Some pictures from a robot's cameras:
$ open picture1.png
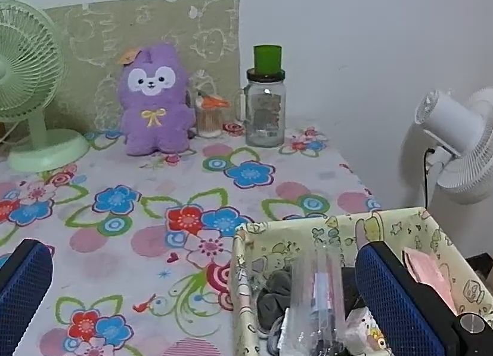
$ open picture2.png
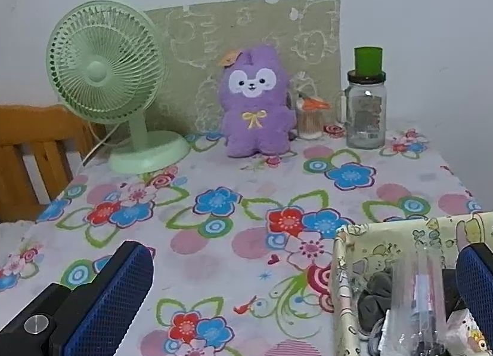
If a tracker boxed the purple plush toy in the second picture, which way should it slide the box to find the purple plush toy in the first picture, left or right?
Left.
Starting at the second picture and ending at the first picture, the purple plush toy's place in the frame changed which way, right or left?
Left.
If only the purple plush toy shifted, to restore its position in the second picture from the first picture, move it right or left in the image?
Right.
